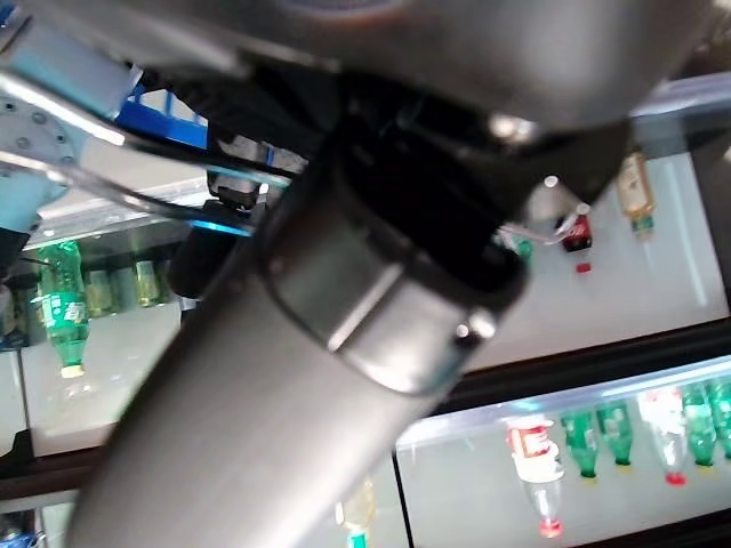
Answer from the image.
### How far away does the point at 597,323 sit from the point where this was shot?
about 771 millimeters

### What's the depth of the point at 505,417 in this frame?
about 505 millimeters

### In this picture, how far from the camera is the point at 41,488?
about 565 millimeters

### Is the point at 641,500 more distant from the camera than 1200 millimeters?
no

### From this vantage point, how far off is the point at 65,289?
about 583 millimeters

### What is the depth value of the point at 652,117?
about 548 millimeters

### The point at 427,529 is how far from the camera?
about 772 millimeters

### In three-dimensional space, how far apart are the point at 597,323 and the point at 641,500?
about 387 millimeters

